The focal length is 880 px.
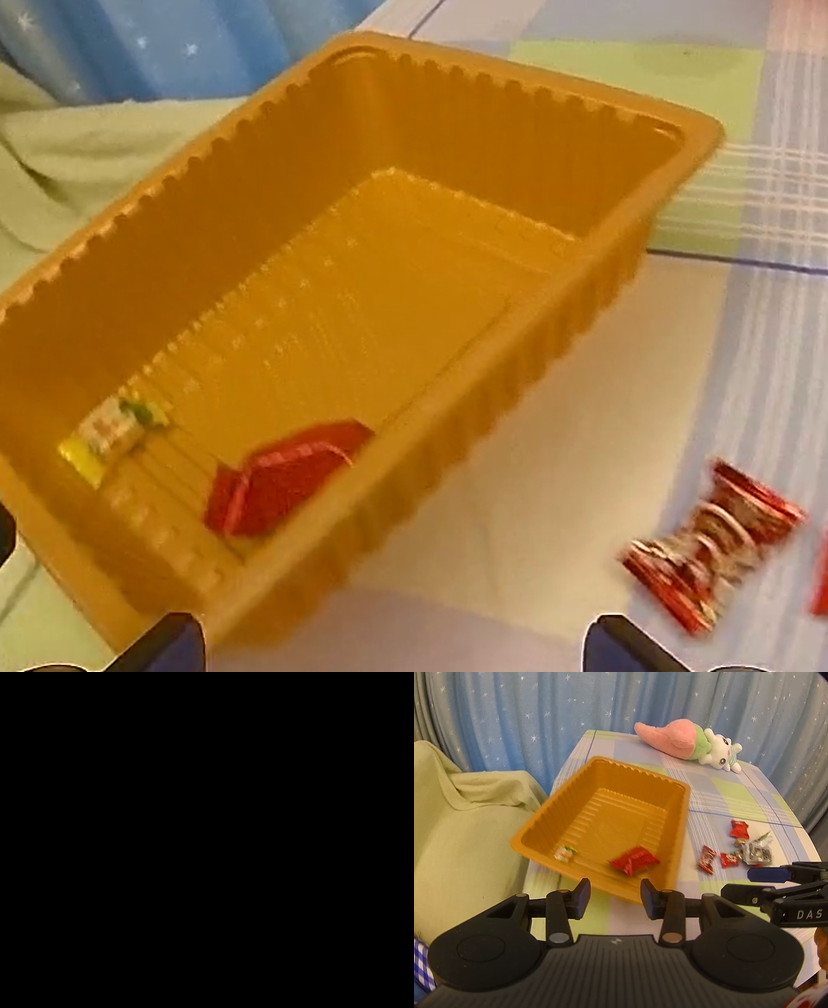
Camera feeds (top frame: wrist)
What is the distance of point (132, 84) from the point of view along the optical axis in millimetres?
1178

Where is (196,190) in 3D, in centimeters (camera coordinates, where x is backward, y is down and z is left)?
(-39.9, -6.8, 10.0)

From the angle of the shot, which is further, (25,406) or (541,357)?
(25,406)

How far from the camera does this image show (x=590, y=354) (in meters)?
0.339

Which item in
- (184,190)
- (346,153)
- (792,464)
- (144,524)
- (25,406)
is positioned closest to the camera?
(792,464)

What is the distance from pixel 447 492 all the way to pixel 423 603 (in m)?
0.044

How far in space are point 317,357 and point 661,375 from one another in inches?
5.65

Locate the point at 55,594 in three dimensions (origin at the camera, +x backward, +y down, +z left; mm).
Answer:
(-322, 100, 142)

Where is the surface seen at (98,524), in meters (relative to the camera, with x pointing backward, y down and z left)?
(-0.333, 0.073, 0.125)

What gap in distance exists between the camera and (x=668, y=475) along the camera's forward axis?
29.2 cm

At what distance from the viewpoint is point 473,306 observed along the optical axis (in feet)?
1.220

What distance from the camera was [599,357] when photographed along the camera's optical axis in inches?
13.26

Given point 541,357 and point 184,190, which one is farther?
point 184,190

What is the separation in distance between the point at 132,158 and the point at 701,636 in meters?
0.963

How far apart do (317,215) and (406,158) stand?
0.053 meters

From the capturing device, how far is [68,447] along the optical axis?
14.44 inches

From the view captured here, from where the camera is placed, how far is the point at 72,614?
31.4 centimetres

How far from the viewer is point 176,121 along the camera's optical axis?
994 mm

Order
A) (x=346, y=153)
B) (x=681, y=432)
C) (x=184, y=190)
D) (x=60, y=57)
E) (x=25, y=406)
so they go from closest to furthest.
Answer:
1. (x=681, y=432)
2. (x=25, y=406)
3. (x=184, y=190)
4. (x=346, y=153)
5. (x=60, y=57)

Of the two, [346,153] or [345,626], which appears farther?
[346,153]

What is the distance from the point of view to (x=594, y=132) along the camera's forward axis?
352mm

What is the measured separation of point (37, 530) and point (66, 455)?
0.366 feet

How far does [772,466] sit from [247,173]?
0.879 feet
